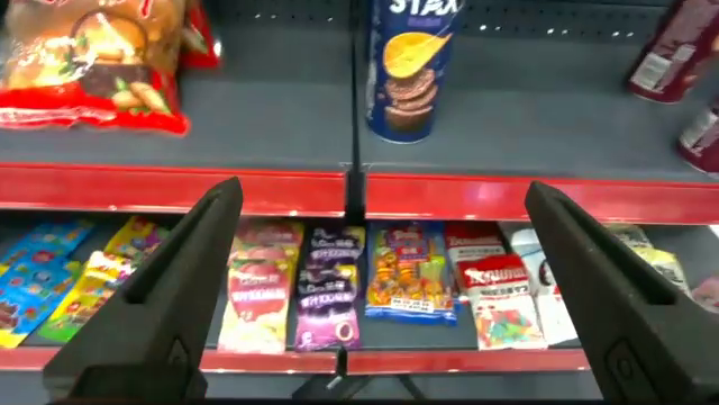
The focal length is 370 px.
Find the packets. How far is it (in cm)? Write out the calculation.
Position in the image: (336, 294)
Edges: (297, 286), (360, 290)
Span in the image = √((360 - 297)² + (290 - 286)²) = 63 px
True span ≈ 12.0 cm
Distance from the camera = focal length × true span / span in the image = 370 × 12.0 / 63 = 70.5 cm
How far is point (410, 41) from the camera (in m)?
0.277
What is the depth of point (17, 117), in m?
0.334
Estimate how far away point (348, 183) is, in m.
0.324
